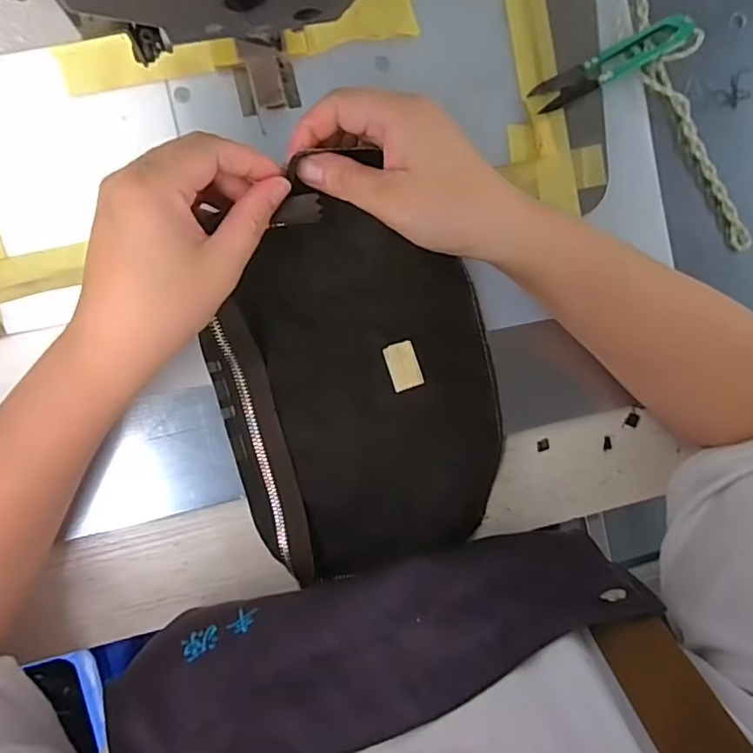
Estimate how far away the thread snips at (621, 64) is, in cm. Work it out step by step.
Edges: (530, 97), (692, 20)
Actual span ≈ 11.0 cm
Apparent span = √((692 − 530)² + (97 − 20)²) = 179 px
Focal length ≈ 560 px
Distance = focal length × actual span ÷ apparent span = 560 × 11.0 ÷ 179 = 34.4 cm
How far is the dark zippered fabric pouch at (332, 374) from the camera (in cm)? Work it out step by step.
Edges: (291, 163), (409, 556)
Actual span ≈ 23.5 cm
Apparent span = √((409 − 291)² + (556 − 163)²) = 410 px
Distance = focal length × actual span ÷ apparent span = 560 × 23.5 ÷ 410 = 32.1 cm
